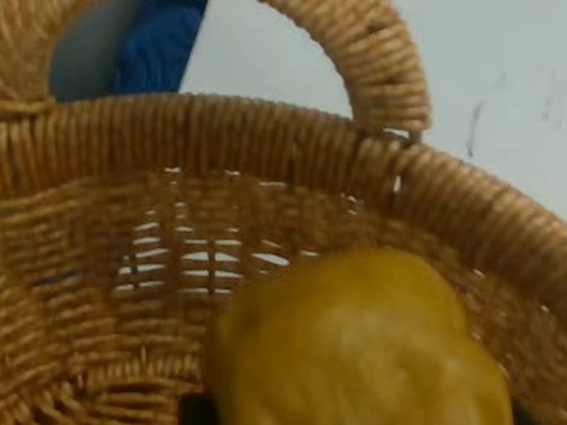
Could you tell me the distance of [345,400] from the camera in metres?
0.15

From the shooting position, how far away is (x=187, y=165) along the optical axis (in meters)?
0.26

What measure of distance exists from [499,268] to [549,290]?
0.01m

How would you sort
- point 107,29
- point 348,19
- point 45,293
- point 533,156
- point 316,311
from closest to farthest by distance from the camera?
point 316,311, point 348,19, point 45,293, point 533,156, point 107,29

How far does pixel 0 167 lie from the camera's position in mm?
256

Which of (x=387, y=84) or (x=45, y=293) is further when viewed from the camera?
(x=45, y=293)

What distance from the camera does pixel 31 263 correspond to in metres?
0.28

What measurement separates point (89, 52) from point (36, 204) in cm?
38.9

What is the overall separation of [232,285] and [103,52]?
15.52 inches

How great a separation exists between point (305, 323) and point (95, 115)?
0.11 meters

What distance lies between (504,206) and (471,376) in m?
0.08

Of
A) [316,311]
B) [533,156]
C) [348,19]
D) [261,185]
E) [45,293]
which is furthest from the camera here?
[533,156]

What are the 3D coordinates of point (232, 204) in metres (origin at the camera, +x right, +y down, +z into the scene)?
(-0.013, -0.002, 0.267)

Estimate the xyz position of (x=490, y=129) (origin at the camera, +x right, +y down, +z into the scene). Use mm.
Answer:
(67, -27, 352)

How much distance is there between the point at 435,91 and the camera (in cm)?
36.2

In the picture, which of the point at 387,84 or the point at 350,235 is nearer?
the point at 387,84

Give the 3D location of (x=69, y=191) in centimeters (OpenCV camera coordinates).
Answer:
(-5.6, -0.6, 26.6)

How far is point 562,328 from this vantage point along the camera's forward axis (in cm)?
23.0

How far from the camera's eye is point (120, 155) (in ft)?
0.85

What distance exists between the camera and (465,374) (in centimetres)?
15.4

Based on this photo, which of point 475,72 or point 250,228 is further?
point 475,72

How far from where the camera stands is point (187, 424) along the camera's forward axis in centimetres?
15.9

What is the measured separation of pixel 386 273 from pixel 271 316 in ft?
0.07
